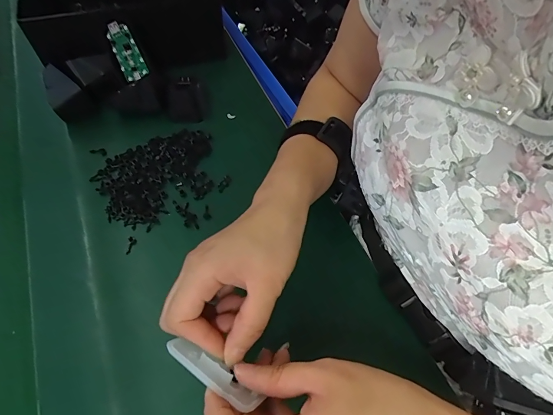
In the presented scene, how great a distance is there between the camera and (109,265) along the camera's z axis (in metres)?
0.325

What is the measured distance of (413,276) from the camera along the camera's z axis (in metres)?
0.280

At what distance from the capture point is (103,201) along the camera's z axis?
357 mm

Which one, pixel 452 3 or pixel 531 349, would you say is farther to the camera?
pixel 452 3

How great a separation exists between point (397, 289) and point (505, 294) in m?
0.145

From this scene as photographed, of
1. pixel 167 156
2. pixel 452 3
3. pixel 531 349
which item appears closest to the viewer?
pixel 531 349

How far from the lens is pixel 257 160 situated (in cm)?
39.4

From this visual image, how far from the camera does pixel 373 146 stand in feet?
0.756

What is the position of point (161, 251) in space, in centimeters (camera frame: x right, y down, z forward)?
(-11.3, 4.3, 34.2)

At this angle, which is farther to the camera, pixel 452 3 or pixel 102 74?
pixel 102 74

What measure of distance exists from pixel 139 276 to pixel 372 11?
0.297 meters

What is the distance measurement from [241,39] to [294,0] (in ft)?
1.229

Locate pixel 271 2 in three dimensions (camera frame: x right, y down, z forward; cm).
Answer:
(-1.2, -44.9, 76.2)

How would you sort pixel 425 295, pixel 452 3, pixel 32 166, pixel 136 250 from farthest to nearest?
1. pixel 32 166
2. pixel 136 250
3. pixel 425 295
4. pixel 452 3

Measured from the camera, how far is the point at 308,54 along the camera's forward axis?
26.76 inches

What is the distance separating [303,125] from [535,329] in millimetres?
225

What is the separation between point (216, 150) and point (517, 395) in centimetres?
34.1

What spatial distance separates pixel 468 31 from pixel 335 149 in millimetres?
145

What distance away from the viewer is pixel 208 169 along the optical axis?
1.270 feet

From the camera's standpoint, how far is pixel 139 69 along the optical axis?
1.352 ft

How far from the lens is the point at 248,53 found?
480 millimetres

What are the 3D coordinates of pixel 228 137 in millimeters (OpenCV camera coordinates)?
(-58, -84, 418)

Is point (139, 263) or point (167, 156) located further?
point (167, 156)
